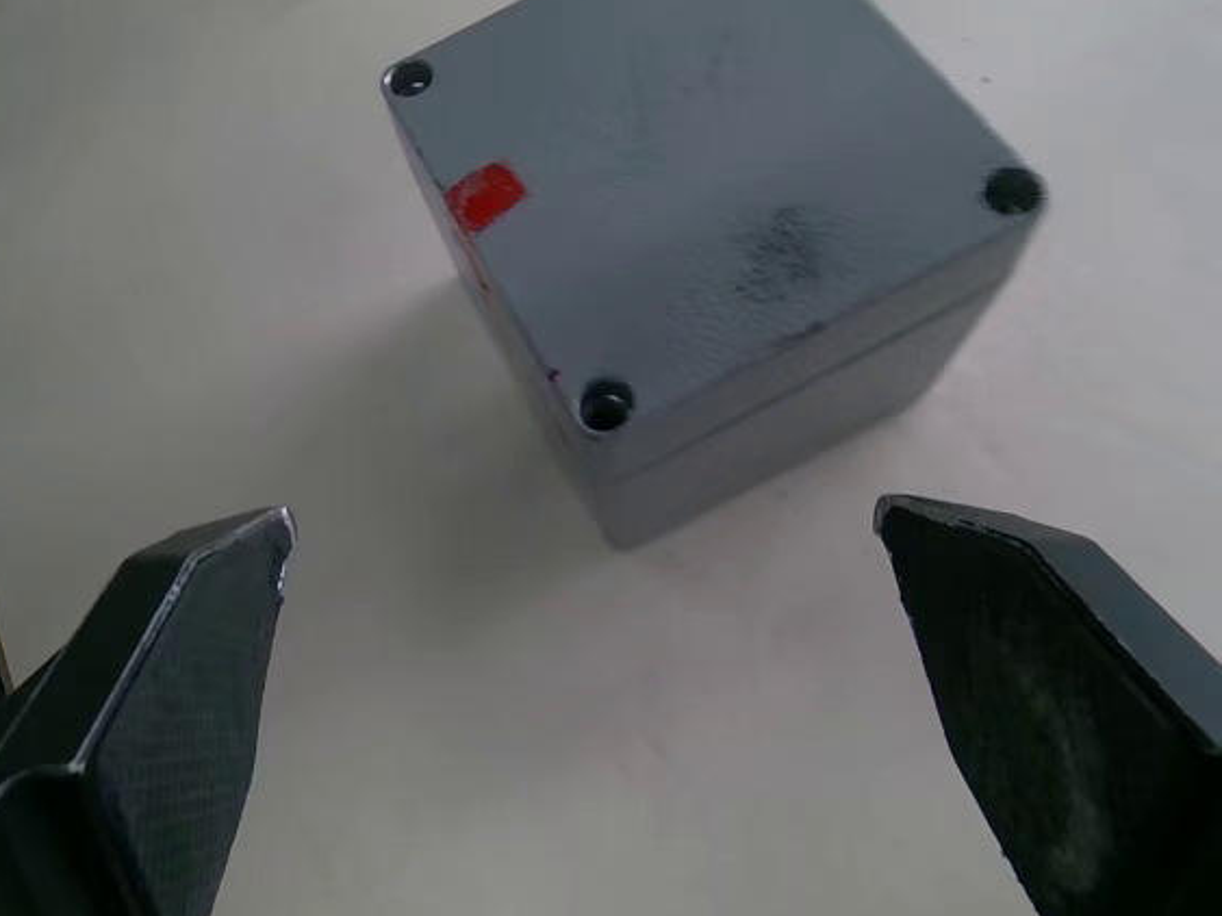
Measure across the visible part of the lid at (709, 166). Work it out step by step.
Physical size ≈ 6.6 cm
Endpoints: (486, 283), (919, 58)
Size in the image = √((919 - 486)² + (283 - 58)²) = 488 px
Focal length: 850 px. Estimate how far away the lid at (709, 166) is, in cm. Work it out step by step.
Depth = focal length · physical size / size in the image = 850 · 6.6 / 488 = 11.5 cm
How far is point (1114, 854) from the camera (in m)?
0.064
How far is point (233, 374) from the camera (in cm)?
18.7
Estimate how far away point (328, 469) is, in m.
0.173
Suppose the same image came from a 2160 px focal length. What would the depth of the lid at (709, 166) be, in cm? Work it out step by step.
Depth = focal length · physical size / size in the image = 2160 · 6.6 / 488 = 29.2 cm
